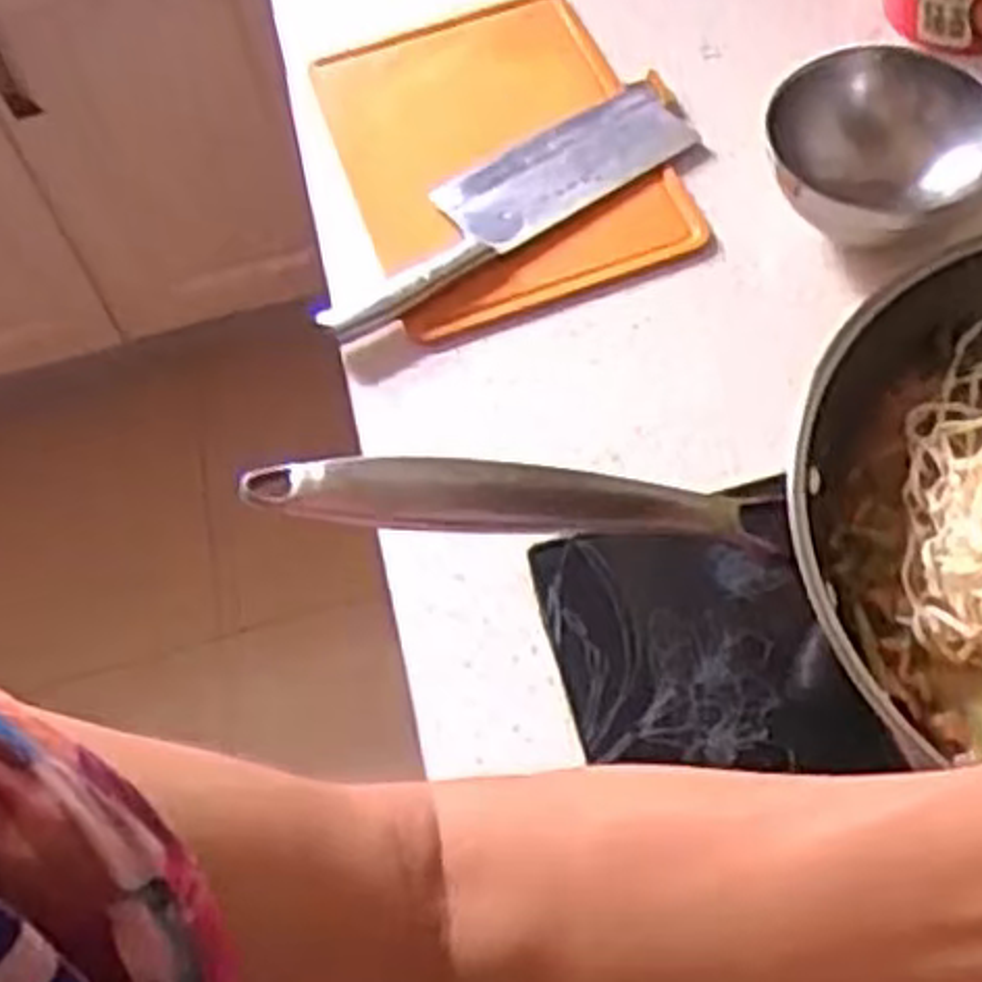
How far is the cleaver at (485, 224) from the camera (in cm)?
85.2
